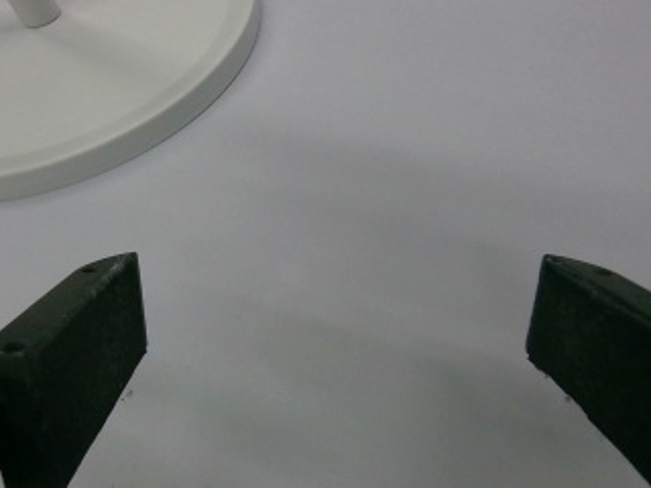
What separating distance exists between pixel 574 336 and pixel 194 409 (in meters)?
0.09

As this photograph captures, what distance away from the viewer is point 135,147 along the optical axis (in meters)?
0.15

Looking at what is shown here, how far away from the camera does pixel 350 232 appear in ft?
0.46

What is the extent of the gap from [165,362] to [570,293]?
9.7cm

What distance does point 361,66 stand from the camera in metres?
0.18

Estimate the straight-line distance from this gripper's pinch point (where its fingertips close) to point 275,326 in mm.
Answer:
23

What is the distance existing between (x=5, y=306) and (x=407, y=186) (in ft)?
0.43

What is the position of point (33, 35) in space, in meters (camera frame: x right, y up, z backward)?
(-0.128, 0.092, -0.184)

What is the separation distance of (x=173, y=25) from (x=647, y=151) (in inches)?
7.33

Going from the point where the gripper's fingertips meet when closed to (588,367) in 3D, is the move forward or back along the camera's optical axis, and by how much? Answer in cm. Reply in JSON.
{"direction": "back", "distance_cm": 3.6}

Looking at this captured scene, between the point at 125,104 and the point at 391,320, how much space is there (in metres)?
0.12

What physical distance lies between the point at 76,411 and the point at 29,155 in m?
0.12

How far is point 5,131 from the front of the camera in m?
0.15

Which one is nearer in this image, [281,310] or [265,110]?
[281,310]

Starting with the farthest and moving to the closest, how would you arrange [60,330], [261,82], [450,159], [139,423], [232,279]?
1. [261,82]
2. [450,159]
3. [232,279]
4. [139,423]
5. [60,330]

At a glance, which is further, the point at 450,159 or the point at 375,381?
the point at 450,159

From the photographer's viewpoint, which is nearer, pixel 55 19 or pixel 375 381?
pixel 375 381

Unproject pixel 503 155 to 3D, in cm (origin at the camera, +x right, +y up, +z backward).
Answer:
(6.1, 3.0, -15.6)

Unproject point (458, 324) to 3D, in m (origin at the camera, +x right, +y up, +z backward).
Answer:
(0.036, -0.022, -0.124)

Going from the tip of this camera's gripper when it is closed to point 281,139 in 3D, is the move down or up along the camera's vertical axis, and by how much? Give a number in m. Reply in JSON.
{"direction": "up", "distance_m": 0.047}

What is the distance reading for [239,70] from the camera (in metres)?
0.18

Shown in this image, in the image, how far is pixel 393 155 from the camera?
0.510 feet

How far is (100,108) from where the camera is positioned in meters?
0.16

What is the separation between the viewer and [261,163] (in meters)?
0.15

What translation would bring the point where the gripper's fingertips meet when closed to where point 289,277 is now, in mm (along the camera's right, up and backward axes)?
(-12, -1, -18)

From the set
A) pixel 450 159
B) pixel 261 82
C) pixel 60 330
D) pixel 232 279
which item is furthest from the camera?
pixel 261 82

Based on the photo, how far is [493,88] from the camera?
0.568ft
